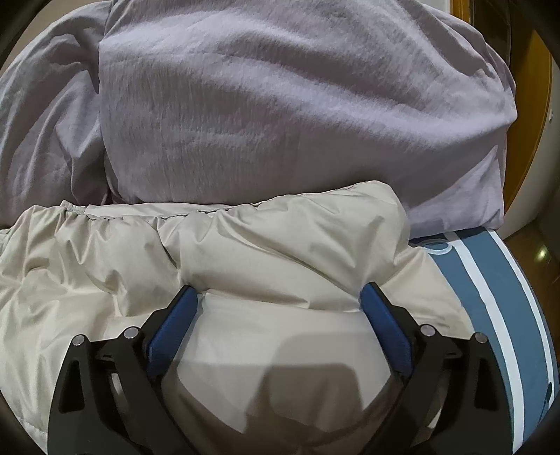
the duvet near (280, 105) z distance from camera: 0.102 m.
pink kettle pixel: Not in this picture.
